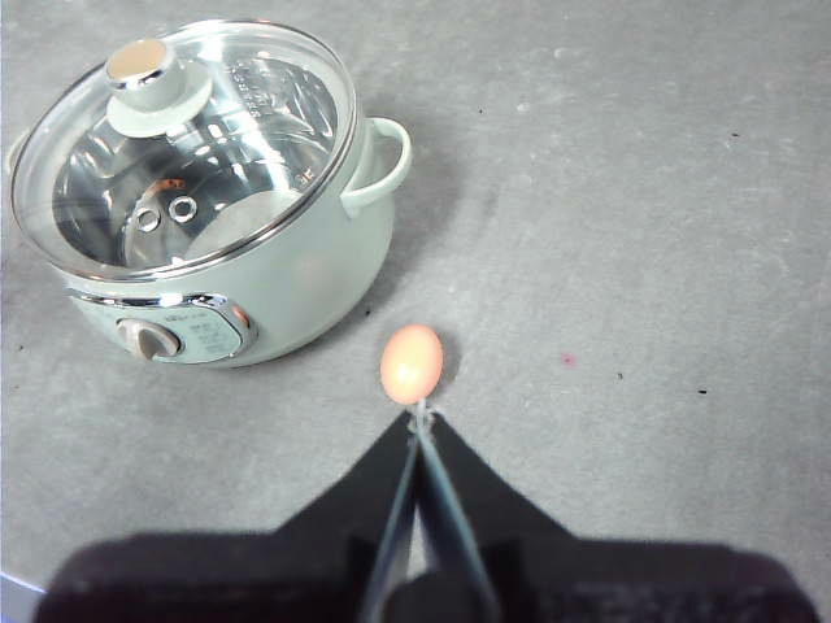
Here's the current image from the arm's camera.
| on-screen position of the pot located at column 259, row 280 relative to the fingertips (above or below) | above |
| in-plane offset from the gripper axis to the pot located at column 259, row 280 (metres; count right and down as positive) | (-0.102, 0.041) |
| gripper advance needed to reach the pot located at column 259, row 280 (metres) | 0.226 |
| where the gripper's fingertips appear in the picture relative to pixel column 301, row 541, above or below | above |
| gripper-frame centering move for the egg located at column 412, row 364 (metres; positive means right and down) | (-0.009, 0.105) |
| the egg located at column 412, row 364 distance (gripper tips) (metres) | 0.261 |
